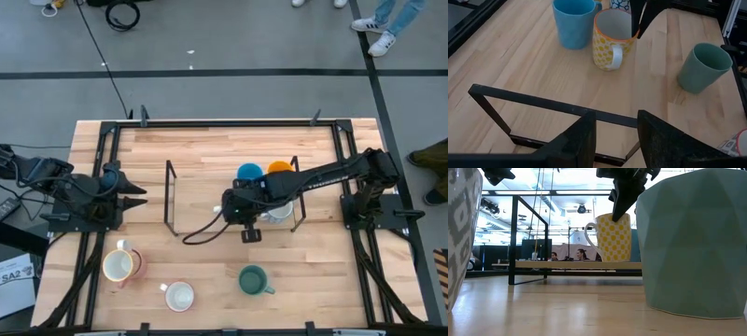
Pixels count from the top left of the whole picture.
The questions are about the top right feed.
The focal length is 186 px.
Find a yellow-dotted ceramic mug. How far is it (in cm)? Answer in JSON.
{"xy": [612, 40], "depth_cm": 31.7}
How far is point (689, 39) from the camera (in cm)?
59.5
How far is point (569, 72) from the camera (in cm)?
39.6
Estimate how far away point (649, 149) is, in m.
0.086
